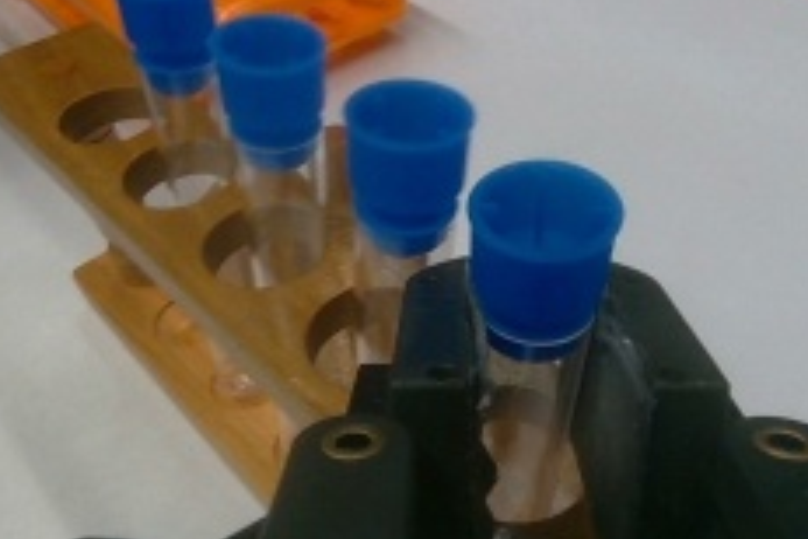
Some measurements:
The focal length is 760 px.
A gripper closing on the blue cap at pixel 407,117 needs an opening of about 1.2 cm.
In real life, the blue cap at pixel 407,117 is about 1.9 cm long.
